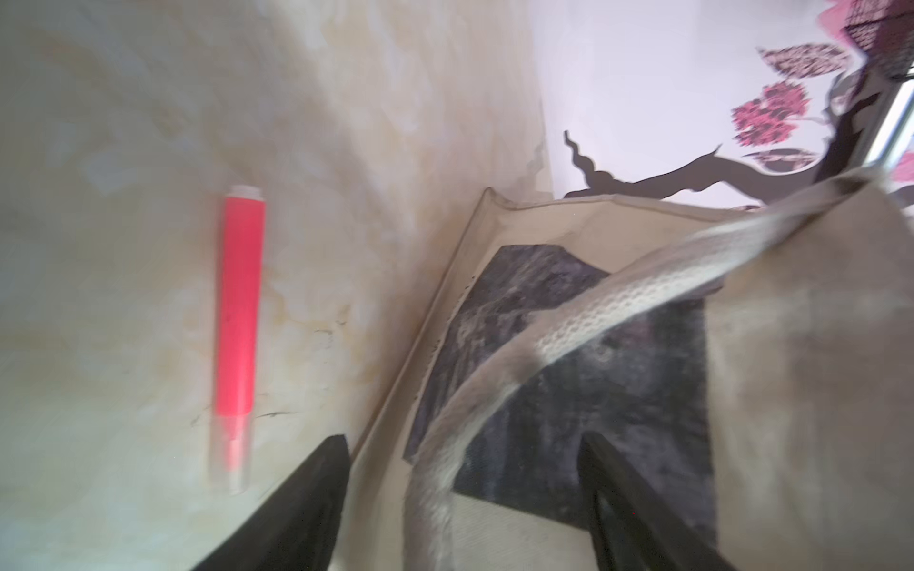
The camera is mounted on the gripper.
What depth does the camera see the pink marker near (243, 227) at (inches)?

5.7 in

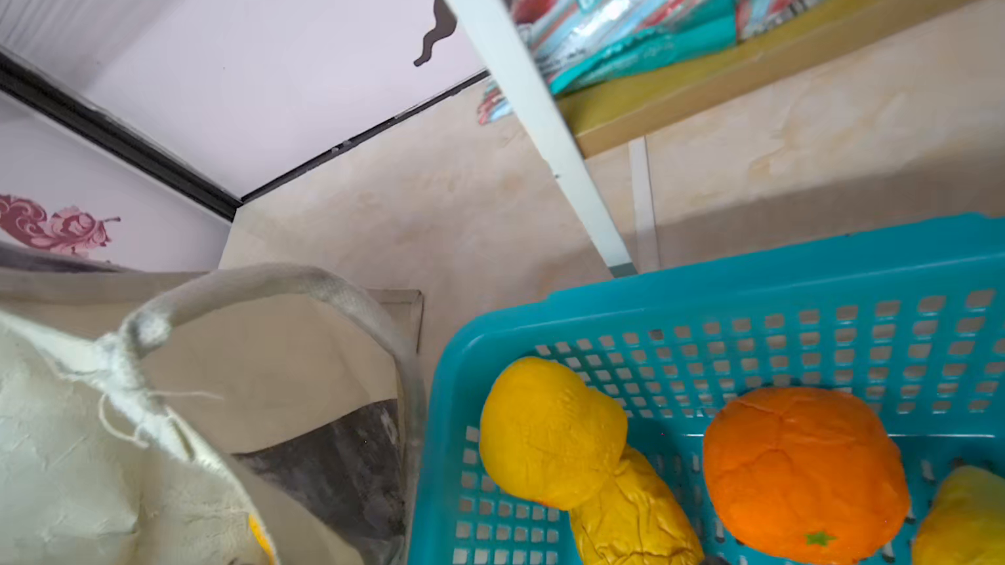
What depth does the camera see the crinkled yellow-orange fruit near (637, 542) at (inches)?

7.8 in

